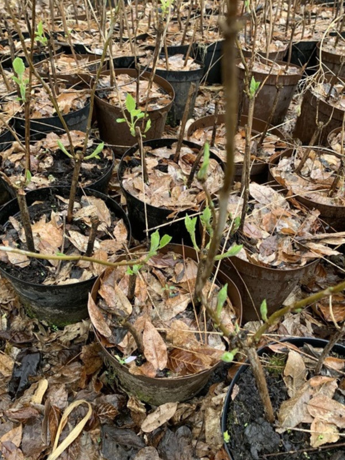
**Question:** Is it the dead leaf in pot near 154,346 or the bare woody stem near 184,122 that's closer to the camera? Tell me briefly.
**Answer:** It looks like the dead leaf in pot is nearer.

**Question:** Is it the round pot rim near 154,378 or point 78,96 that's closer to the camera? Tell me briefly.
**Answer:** It looks like the round pot rim near 154,378 is nearer.

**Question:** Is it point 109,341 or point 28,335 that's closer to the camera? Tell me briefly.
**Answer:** It looks like point 109,341 is nearer.

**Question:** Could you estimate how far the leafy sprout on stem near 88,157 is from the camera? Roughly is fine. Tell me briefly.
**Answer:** 82 cm, roughly.

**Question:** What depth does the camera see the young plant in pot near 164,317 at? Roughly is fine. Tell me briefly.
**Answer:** About 83 cm.

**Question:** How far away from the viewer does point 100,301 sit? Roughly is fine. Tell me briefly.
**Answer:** About 83 cm.

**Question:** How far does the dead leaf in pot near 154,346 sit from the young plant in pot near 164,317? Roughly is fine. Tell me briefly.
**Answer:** About 6 cm.

